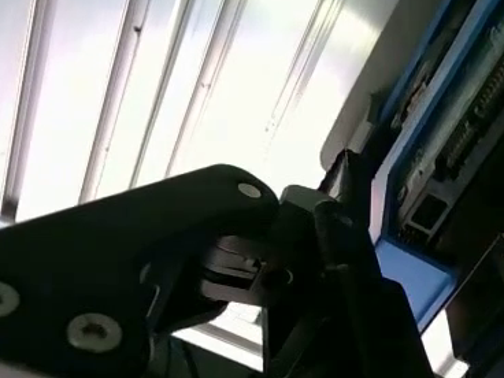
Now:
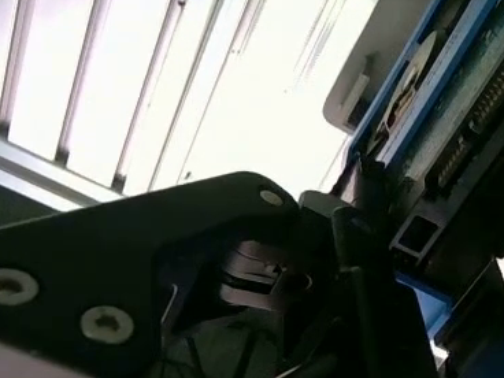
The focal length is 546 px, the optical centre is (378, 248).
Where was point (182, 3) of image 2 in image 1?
[139, 29]
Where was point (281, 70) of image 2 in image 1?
[262, 105]
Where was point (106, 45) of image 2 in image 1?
[50, 81]
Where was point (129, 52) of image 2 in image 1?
[79, 88]
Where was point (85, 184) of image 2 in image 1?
hidden
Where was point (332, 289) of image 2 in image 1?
on the gripper
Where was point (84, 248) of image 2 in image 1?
on the gripper
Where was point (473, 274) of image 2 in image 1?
moved
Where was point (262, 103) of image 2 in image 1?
[241, 144]
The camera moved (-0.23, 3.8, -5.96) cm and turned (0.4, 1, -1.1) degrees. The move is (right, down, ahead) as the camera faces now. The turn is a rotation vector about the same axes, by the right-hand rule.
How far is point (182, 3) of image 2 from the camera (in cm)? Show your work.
In image 1: (139, 29)
Lens distortion: small
Without the rotation = (139, 29) rotated by (-0.4, -1, 1.1) degrees = (132, 27)
Parallax in x = 132 - 182 = -50 px
Pixels from centre = 132 - 378 = -246 px
Depth = (focal length * move right - pixels from centre * move ahead) / parallax = (546 * (-0.23) - (-246) * (-5.96)) / (-50) = (-125.58 - 1466.16) / (-50) = -1591.74 / (-50) = 31.8 cm
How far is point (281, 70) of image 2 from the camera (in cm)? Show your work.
In image 1: (262, 105)
Lens distortion: small
Without the rotation = (262, 105) rotated by (-0.4, -1, 1.1) degrees = (255, 106)
Parallax in y = 106 - 70 = 36 px
Pixels from centre = 106 - 248 = -142 px
Depth = (focal length * move down - pixels from centre * move ahead) / parallax = (546 * 3.8 - (-142) * (-5.96)) / 36 = (2074.8 - 846.32) / 36 = 1228.48 / 36 = 34.1 cm
